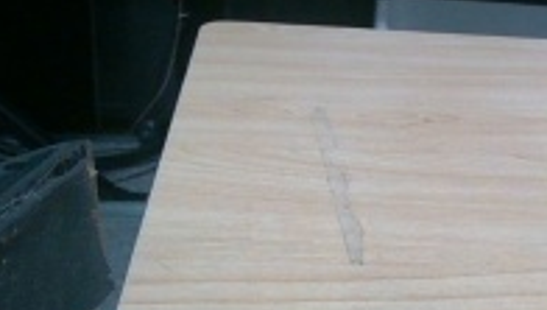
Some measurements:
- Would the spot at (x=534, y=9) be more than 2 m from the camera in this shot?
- No.
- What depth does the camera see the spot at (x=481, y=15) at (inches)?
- Estimated at 47.1 in.
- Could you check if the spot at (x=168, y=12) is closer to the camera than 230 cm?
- Yes.
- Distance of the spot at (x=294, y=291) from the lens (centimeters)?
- 21.7 cm from the camera.
